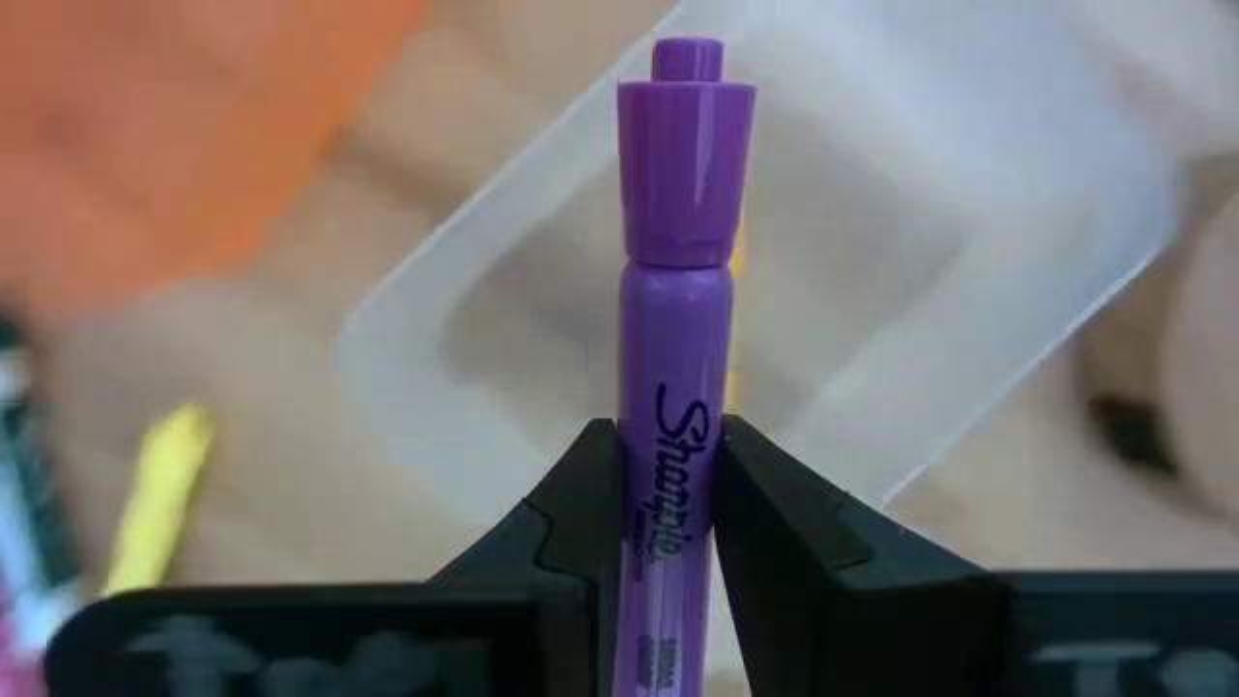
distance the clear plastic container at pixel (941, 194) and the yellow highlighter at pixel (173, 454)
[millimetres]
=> 274
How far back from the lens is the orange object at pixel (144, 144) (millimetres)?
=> 205
